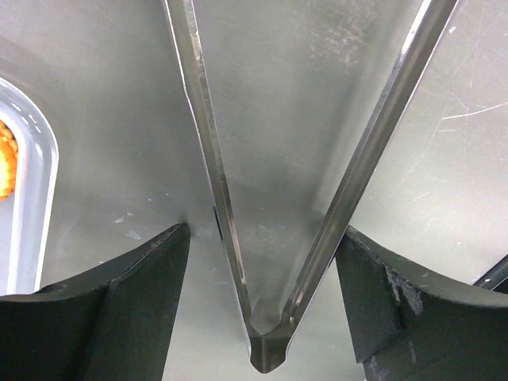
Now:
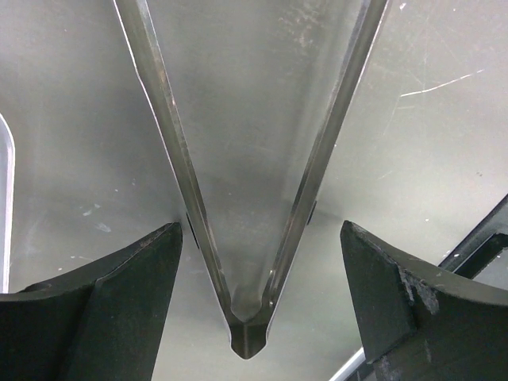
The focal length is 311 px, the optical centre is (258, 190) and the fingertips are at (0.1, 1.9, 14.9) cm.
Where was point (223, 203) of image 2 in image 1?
[253, 217]
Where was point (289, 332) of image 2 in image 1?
[309, 348]
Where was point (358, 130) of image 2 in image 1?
[396, 151]
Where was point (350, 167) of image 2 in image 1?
[385, 186]
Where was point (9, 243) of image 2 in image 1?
[44, 246]
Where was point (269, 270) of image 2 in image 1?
[292, 285]
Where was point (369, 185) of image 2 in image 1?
[403, 205]
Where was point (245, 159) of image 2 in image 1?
[280, 175]
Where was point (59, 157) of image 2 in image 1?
[98, 164]
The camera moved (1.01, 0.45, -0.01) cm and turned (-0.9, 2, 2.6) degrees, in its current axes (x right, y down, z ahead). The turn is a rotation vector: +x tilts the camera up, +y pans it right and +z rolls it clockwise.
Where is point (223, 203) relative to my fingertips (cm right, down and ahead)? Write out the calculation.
Match in image 1: (253, 217)
Lens distortion: small
Without the rotation = (253, 217) rotated by (0.9, -2, -2.6) degrees = (243, 213)
Shift in x = 243 − 223 = 20 px
Pixels from centre = 243 − 258 = -15 px
Depth = (focal length × move right − pixels from centre × move ahead) ÷ shift = (311 × 1.01 − (-15) × (-0.01)) ÷ 20 = (314.11 − 0.15) ÷ 20 = 313.96 ÷ 20 = 15.7 cm
Right of the camera = (x − centre x) × depth ÷ focal length = (223 − 258) × 15.7 ÷ 311 = -1.8 cm
Down from the camera = (y − centre y) × depth ÷ focal length = (203 − 190) × 15.7 ÷ 311 = 0.7 cm
From the fingertips = (right, down, depth) − fingertips = (-1.8, 0.7, 15.7) − (0.1, 1.9, 14.9) = (-1.9, -1.2, 0.8) cm
Would closing now pinch that exact spot? maybe
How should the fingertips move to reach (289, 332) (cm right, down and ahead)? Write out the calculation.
Match in image 1: (309, 348)
Lens distortion: small, but there's too little parallax to triangulate reliably
Depth ≈ 20.1 cm
Right of the camera = (x − centre x) × depth ÷ focal length = (289 − 258) × 20.1 ÷ 311 = 2.0 cm
Down from the camera = (y − centre y) × depth ÷ focal length = (332 − 190) × 20.1 ÷ 311 = 9.2 cm
From the fingertips = (right, down, depth) − fingertips = (2.0, 9.2, 20.1) − (0.1, 1.9, 14.9) = (1.9, 7.3, 5.2) cm
Would closing now pinch that exact spot? no
